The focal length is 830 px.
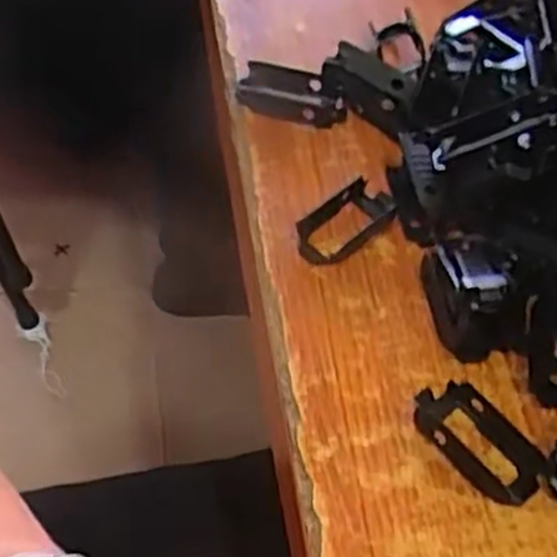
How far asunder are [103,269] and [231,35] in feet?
2.100

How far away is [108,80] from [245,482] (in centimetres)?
54.6

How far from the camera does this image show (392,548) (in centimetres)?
27.0

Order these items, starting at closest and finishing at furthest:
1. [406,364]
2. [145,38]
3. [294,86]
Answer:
1. [406,364]
2. [294,86]
3. [145,38]

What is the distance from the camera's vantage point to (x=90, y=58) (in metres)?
0.837

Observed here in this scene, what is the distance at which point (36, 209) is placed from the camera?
106.0 cm

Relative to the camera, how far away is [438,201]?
1.127 ft

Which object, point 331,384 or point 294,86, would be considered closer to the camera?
point 331,384

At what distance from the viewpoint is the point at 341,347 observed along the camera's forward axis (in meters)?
0.317

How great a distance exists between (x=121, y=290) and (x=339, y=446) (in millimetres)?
751

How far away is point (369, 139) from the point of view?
391mm

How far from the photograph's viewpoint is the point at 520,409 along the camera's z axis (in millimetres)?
316

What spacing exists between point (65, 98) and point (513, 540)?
755 millimetres

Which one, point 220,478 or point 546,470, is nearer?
point 546,470

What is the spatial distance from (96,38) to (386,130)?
19.91 inches

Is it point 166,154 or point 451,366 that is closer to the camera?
point 451,366

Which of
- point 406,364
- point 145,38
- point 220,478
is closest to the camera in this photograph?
point 406,364

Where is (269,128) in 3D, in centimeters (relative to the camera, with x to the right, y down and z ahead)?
(-0.5, -6.8, 38.1)

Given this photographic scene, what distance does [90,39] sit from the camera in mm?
816

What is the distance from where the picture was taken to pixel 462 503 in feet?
0.938

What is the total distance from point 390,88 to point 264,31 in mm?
79

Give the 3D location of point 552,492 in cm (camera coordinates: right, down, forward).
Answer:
(9.5, 7.5, 29.1)

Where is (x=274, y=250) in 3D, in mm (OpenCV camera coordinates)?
(-2, -11, 338)
